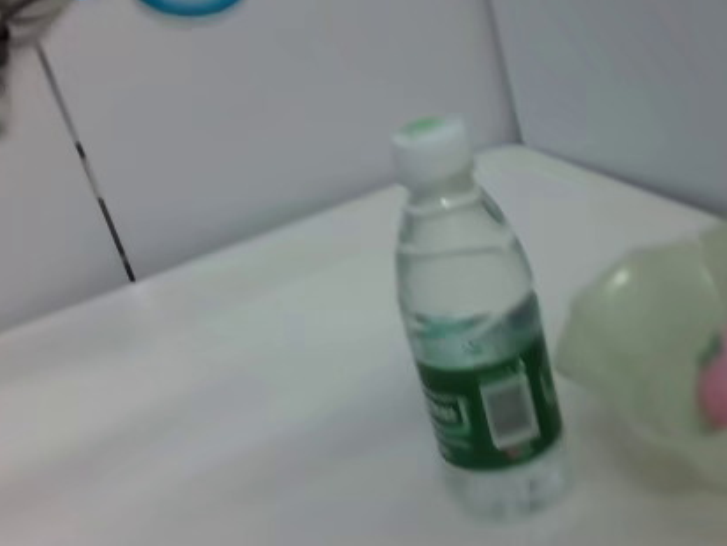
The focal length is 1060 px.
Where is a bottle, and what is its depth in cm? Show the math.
Position in the image: (465, 282)
Edges: (424, 122), (521, 514)
Size in pixels = √((521 − 424)² + (514 − 122)²) = 404 px
True size ≈ 17.9 cm
Depth = focal length × true size / size in pixels = 1060 × 17.9 / 404 = 47.0 cm
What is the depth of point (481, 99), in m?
0.935
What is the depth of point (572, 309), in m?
0.529
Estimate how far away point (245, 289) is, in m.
0.788
